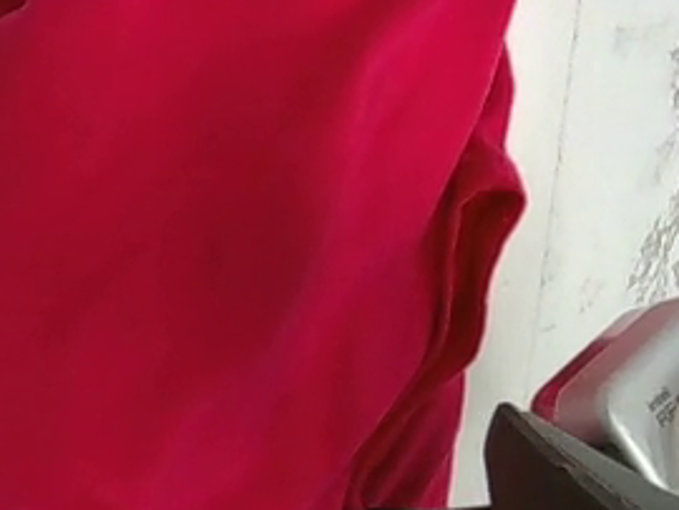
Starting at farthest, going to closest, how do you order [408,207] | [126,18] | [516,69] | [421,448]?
[516,69], [421,448], [408,207], [126,18]

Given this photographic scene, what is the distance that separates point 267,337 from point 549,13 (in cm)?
18.3

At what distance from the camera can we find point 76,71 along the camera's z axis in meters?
0.216

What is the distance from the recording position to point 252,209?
0.239 metres

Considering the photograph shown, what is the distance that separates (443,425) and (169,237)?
0.136 meters

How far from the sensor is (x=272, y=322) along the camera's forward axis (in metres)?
0.245

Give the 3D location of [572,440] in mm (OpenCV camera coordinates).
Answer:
(30, 24, 131)

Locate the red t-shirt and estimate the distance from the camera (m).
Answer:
(197, 290), 0.234 m

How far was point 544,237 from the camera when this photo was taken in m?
0.378

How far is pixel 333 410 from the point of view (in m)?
0.280

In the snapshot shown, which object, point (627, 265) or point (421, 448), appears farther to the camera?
point (627, 265)

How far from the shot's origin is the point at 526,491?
13.2 centimetres

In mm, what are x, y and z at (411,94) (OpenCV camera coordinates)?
(18, -42, 265)

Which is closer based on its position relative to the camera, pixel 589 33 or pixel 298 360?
pixel 298 360

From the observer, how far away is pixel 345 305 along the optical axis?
0.273 meters

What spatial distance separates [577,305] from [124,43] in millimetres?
232

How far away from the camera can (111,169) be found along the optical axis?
0.729ft
